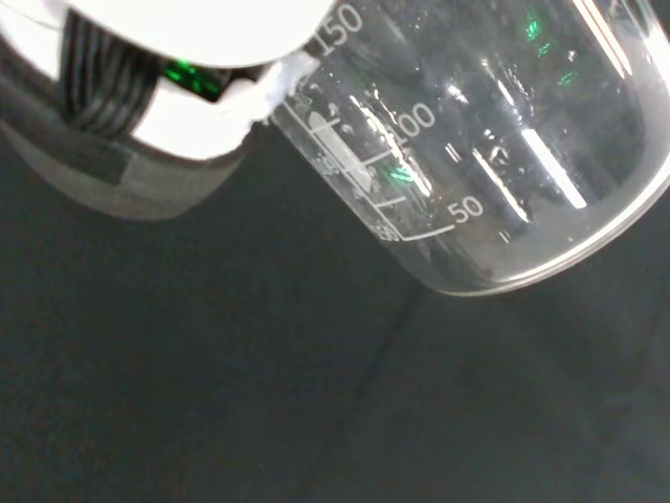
(1) the depth at point 303,168? A rough figure will do. Answer in a sentence.
Solution: The distance between the camera and point 303,168 comes out to 278 mm.
(2) Please determine how far apart point 42,299 and point 303,168 are. A rough figure will do. Answer in a sentence.
Solution: The direct distance between point 42,299 and point 303,168 works out to 116 mm.
(3) Tell me how far into the scene point 42,299 sits, measured from the camera. A rough figure will do. Tell me briefly.
Solution: Point 42,299 sits 225 mm from the camera.
(4) What depth would a depth sensor at the camera report for point 31,224? A rough figure will do. Answer in a sentence.
Solution: Seen from the camera, point 31,224 lies at a depth of 220 mm.
(5) Could you estimate how far point 381,435 is from the camera? A rough figure will do. Answer in a sentence.
Solution: In this image, the depth of point 381,435 is roughly 319 mm.
(6) Find the distance between point 248,270 and the camera. A rough figure will do. Tell me briefly.
Solution: Point 248,270 appears at a camera distance of 269 mm.
